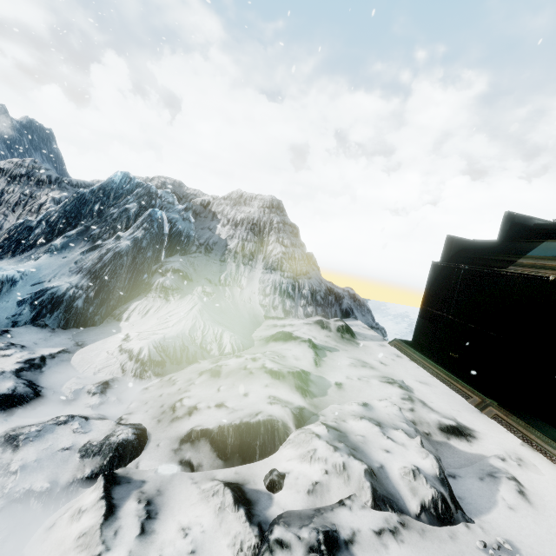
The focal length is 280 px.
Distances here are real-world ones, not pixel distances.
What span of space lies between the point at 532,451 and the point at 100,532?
615 cm

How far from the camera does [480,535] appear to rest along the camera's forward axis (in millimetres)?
3018

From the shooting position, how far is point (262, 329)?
360 inches

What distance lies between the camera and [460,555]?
2.74 m

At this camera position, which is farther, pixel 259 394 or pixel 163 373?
pixel 163 373

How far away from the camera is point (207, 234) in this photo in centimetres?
1267

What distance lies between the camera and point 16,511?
319 centimetres

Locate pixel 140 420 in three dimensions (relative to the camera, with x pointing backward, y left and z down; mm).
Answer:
(-4672, 2314, 2387)

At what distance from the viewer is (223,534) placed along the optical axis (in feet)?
8.84

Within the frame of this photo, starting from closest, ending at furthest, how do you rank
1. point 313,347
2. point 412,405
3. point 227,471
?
1. point 227,471
2. point 412,405
3. point 313,347

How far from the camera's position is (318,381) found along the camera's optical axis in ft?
18.9

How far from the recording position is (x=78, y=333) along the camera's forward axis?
7461mm

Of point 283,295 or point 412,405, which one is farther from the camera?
point 283,295

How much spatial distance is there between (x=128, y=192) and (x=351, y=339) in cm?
1114

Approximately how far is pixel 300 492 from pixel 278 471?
0.35 m

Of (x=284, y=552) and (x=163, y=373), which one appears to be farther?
(x=163, y=373)

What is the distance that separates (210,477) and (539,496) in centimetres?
432

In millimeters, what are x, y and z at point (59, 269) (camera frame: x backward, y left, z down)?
(-8727, 6859, -259)

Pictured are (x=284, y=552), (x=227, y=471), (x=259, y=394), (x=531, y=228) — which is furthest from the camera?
(x=531, y=228)

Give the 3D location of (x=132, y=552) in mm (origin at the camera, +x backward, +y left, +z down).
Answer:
(-2551, 1335, 2523)

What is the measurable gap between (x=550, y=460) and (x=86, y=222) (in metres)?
14.2

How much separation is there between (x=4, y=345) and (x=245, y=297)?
6.47 meters

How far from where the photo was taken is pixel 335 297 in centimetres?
1221
